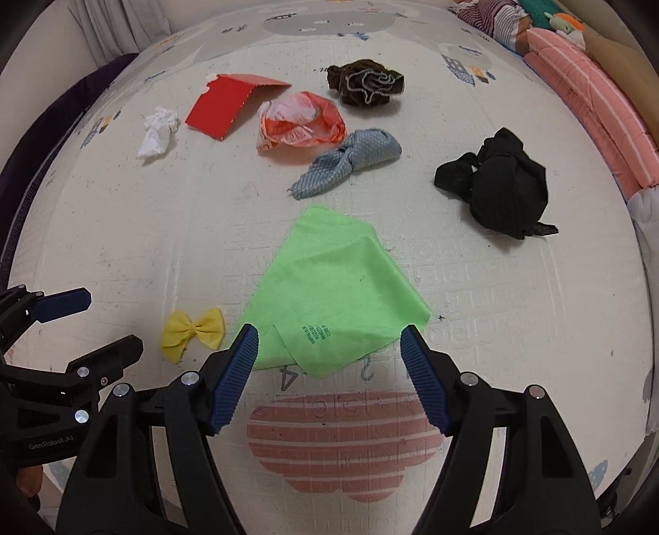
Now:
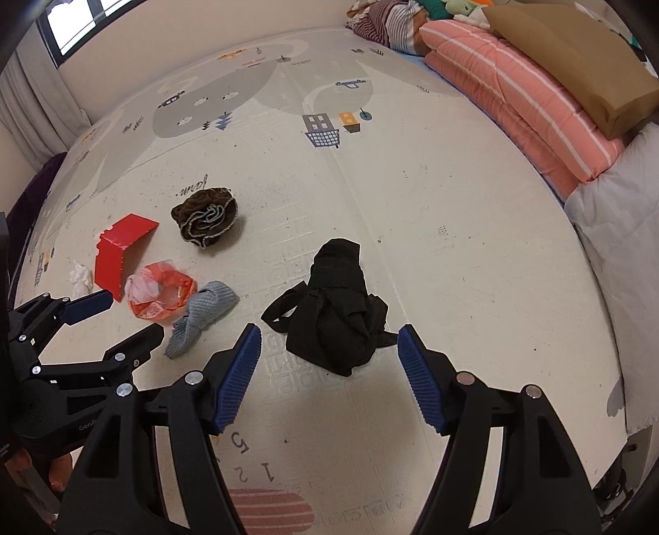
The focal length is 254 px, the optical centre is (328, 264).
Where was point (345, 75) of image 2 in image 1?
[464, 43]
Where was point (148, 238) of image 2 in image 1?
[275, 94]
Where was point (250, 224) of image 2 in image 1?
[406, 107]
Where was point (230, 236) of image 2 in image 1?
[385, 109]
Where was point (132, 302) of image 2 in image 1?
[270, 119]
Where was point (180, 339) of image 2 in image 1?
[321, 177]
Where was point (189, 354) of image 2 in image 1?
[325, 198]
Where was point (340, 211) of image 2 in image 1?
[486, 126]
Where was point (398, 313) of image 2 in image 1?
hidden
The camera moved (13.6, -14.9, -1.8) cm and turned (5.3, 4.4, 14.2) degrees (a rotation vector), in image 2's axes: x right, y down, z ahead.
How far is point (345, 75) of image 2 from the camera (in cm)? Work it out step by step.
Match in image 1: (464, 43)
Lens distortion: too large to triangulate
Estimated depth ≈ 50.2 cm
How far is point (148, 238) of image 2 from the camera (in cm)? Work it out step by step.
Match in image 1: (275, 94)
Lens distortion: too large to triangulate
Estimated depth ≈ 33.3 cm
